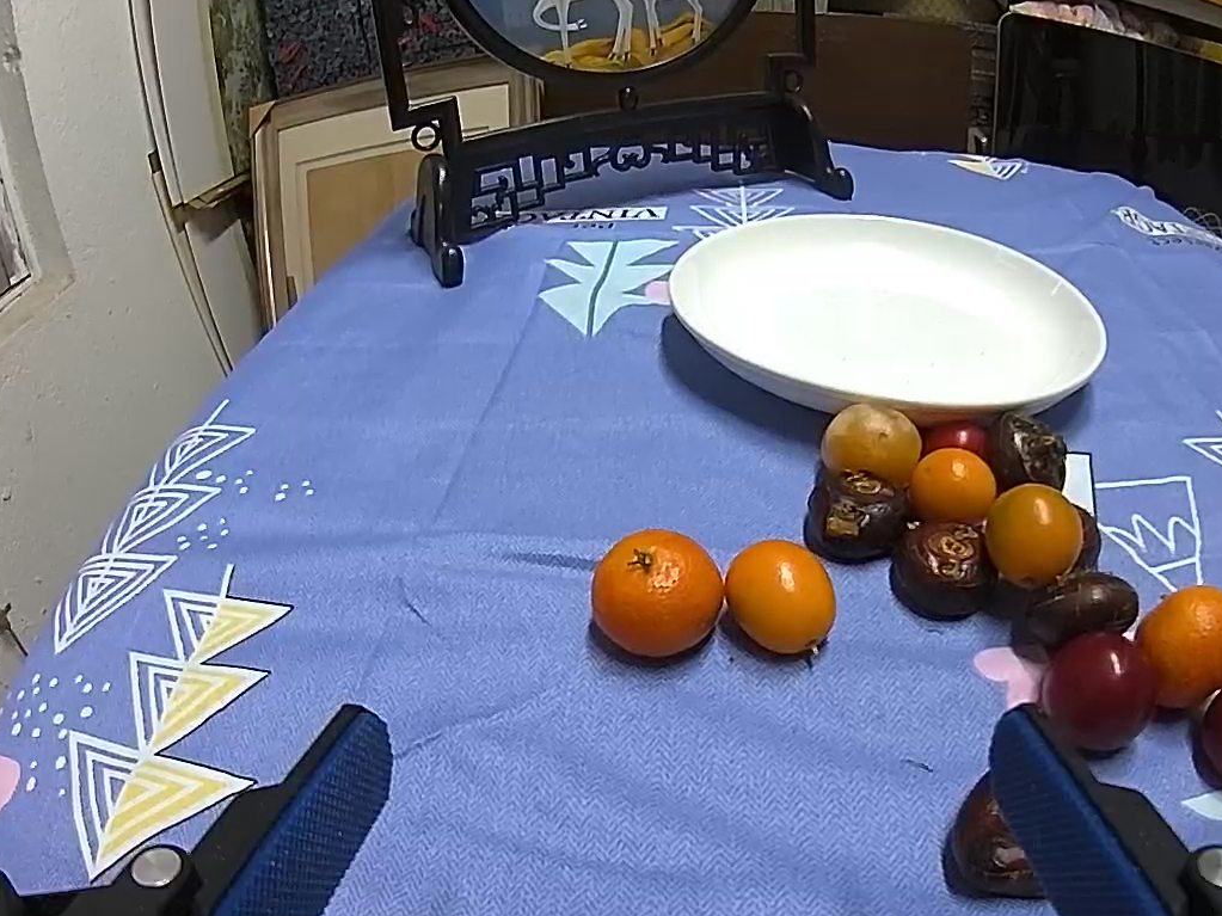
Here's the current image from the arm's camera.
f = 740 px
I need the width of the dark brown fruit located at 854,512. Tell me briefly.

1.5 inches

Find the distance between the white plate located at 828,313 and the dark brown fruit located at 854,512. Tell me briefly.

It's about 8.1 inches.

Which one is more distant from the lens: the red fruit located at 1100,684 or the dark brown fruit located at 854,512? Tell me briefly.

The dark brown fruit is further.

